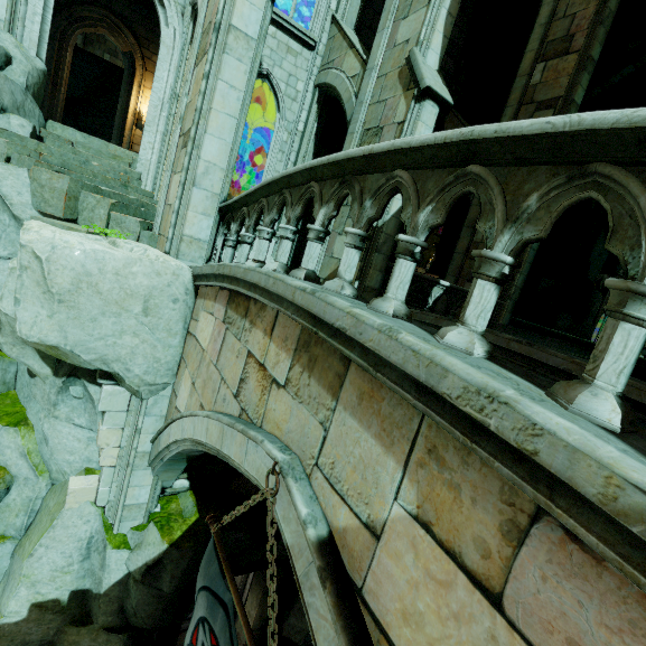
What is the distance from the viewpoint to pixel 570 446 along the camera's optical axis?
1.22m

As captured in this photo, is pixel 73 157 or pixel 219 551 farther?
pixel 73 157

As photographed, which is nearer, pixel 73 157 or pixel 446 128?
pixel 73 157

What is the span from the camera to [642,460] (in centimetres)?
117

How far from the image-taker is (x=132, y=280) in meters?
5.57

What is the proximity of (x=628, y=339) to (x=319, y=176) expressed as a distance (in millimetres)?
3117

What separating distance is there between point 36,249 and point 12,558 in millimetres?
6973

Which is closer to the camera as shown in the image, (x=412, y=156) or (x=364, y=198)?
(x=412, y=156)

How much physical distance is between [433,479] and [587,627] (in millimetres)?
747

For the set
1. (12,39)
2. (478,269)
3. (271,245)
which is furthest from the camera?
(271,245)

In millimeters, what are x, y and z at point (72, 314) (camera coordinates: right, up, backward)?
(-3693, 134, -5279)

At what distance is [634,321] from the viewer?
143cm

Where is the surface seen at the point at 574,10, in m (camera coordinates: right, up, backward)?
(7.89, 9.78, -11.22)

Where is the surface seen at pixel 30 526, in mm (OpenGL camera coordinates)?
(-6272, -4370, -7691)

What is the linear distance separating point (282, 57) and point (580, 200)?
13261mm

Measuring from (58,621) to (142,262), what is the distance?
7366 millimetres

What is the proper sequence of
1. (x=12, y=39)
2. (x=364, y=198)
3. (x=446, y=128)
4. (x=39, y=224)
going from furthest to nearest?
1. (x=446, y=128)
2. (x=12, y=39)
3. (x=39, y=224)
4. (x=364, y=198)

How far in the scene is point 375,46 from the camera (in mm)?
9484

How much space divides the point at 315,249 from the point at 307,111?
11.1 metres

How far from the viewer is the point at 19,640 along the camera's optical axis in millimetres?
6766

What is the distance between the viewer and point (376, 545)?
83.3 inches

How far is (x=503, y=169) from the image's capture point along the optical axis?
81.3 inches

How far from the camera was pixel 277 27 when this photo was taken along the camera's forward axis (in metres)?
11.5
